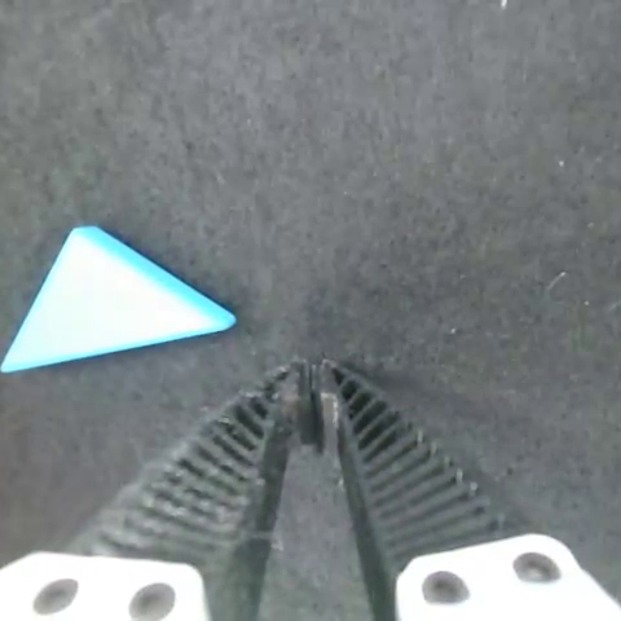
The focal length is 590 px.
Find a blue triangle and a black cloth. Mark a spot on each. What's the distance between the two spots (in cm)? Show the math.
Blue triangle: at (111, 303), depth ~ 11.3 cm
Black cloth: at (531, 155), depth ~ 11.2 cm
Gap in the image plane ~ 8.5 cm
Depth gap = 11.3 - 11.2 = 0.1 cm
Distance = sqrt(gap in the image plane**2 + depth gap**2) = sqrt(8.5**2 + 0.1**2) = 8.5 cm
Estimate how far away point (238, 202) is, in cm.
11.6
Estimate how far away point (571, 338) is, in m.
0.118
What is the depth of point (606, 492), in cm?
12.5
